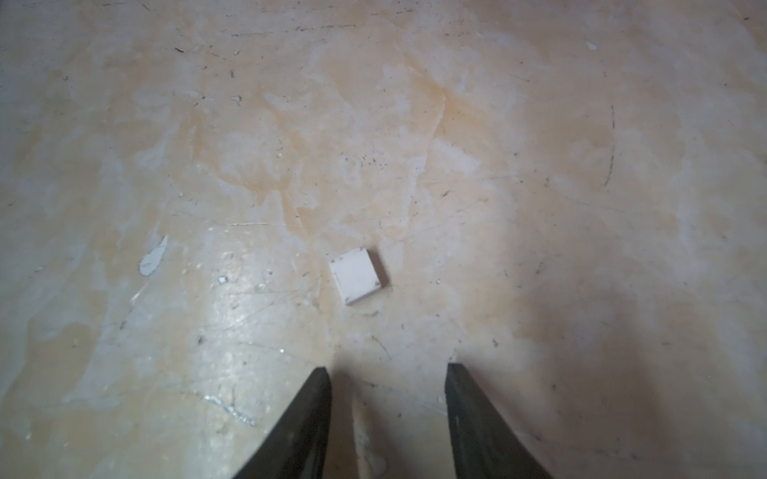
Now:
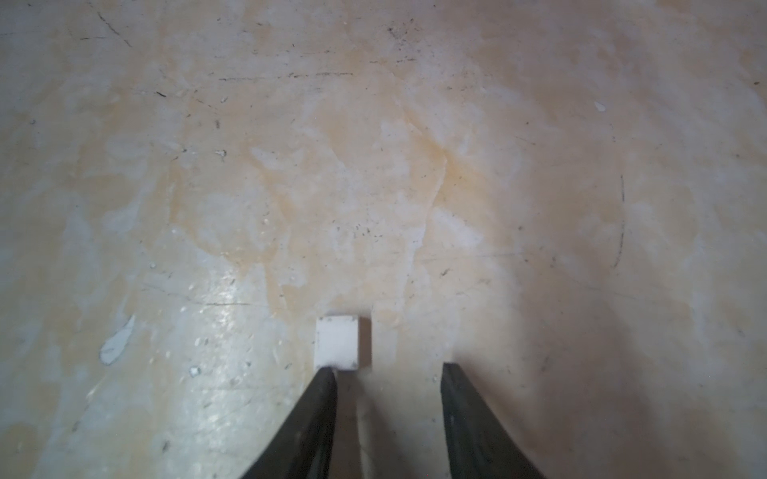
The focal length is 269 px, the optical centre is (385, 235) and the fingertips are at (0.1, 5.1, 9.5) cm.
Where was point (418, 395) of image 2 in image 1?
[423, 296]
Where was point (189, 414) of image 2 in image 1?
[220, 314]
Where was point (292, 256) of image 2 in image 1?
[305, 183]
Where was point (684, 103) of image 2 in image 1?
[673, 39]
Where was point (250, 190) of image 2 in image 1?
[265, 129]
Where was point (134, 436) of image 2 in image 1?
[173, 332]
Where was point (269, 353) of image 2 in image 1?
[288, 264]
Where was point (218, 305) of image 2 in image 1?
[241, 225]
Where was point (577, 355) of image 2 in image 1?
[569, 260]
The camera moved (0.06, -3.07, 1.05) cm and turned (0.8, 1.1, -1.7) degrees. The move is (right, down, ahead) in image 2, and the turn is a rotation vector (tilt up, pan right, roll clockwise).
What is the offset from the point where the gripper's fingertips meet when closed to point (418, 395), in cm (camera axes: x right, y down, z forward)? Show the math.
In image 1: (423, 296)
Lens distortion: small
With the camera's turn undone = (423, 296) rotated by (-0.8, -1.1, 1.7) degrees = (416, 301)
Disparity in y = 301 - 395 = -94 px
Pixels from centre = 301 - 235 = 66 px
Depth = (focal length · move down - pixels from centre · move ahead) / disparity = (269 · (-3.07) - 66 · 1.05) / (-94) = (-825.83 - 69.3) / (-94) = -895.13 / (-94) = 9.5 cm
Right of the camera ≈ 1.2 cm
Down from the camera ≈ 5.3 cm
From the fingertips = (right, down, depth) - fingertips = (1.2, 5.3, 9.5) - (0.1, 5.1, 9.5) = (1.1, 0.2, 0.0) cm
If I closed now, would that point be between the fingertips? yes
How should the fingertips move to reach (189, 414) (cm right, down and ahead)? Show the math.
In image 1: (220, 314)
Lens distortion: small
With the camera's turn undone = (220, 314) rotated by (-0.8, -1.1, 1.7) degrees = (210, 314)
Disparity in y = 314 - 414 = -100 px
Pixels from centre = 314 - 235 = 79 px
Depth = (focal length · move down - pixels from centre · move ahead) / disparity = (269 · (-3.07) - 79 · 1.05) / (-100) = (-825.83 - 82.95) / (-100) = -908.78 / (-100) = 9.1 cm
Right of the camera ≈ -6.7 cm
Down from the camera ≈ 5.7 cm
From the fingertips = (right, down, depth) - fingertips = (-6.7, 5.7, 9.1) - (0.1, 5.1, 9.5) = (-6.8, 0.6, -0.4) cm
If I closed now, would that point be between the fingertips? no
